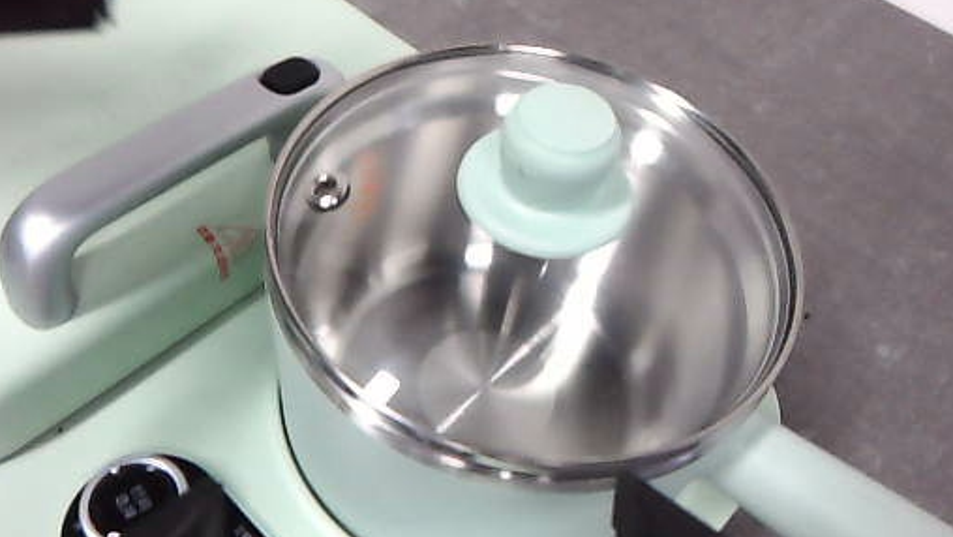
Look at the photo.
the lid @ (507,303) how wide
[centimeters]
15.2 cm
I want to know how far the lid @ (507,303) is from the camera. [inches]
11.0 in
